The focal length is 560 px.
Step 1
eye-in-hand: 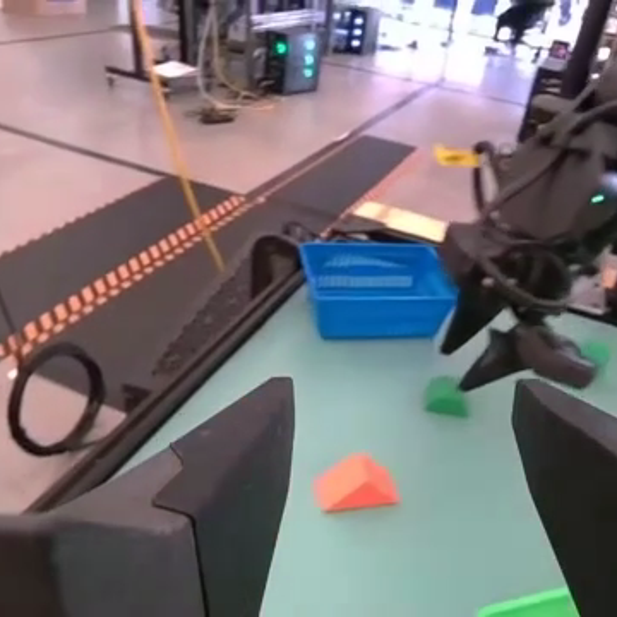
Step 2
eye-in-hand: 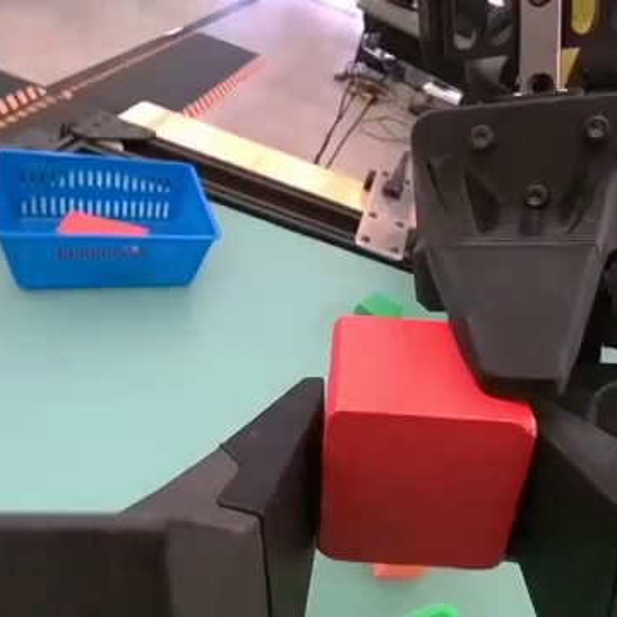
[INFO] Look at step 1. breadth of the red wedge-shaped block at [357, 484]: 3.7 cm
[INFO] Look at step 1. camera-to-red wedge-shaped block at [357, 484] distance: 39.4 cm
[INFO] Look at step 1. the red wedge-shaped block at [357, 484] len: 5.8 cm
